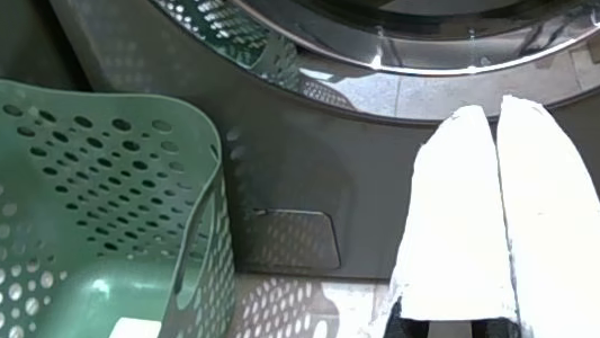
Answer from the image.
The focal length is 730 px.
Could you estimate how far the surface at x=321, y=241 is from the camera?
approximately 83.1 centimetres
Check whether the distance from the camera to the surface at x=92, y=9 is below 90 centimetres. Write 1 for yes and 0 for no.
1
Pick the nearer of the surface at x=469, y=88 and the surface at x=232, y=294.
the surface at x=469, y=88
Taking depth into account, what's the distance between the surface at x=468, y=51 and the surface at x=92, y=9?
approximately 31.6 centimetres
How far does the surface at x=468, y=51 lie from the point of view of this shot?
approximately 58.2 centimetres
